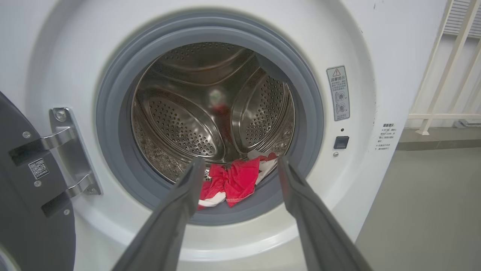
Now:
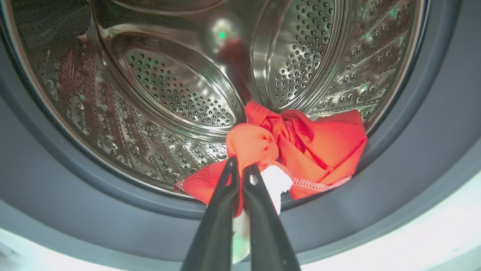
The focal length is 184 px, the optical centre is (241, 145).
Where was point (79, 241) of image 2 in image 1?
[151, 195]
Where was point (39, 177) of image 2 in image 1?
[137, 163]
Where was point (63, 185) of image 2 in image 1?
[143, 170]
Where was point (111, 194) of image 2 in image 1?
[159, 181]
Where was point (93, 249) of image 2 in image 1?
[155, 201]
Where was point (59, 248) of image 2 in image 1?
[141, 197]
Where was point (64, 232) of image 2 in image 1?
[147, 189]
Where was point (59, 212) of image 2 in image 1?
[144, 181]
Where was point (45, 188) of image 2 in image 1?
[139, 168]
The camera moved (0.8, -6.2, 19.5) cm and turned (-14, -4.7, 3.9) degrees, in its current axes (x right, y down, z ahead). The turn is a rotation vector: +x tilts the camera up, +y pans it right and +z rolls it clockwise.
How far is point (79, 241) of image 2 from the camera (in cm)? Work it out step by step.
Same point in image 1: (151, 195)
Lens distortion: too large to triangulate
Depth ≈ 14.2 cm
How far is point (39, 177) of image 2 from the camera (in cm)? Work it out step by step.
Same point in image 1: (137, 163)
Lens distortion: too large to triangulate
Depth ≈ 13.9 cm
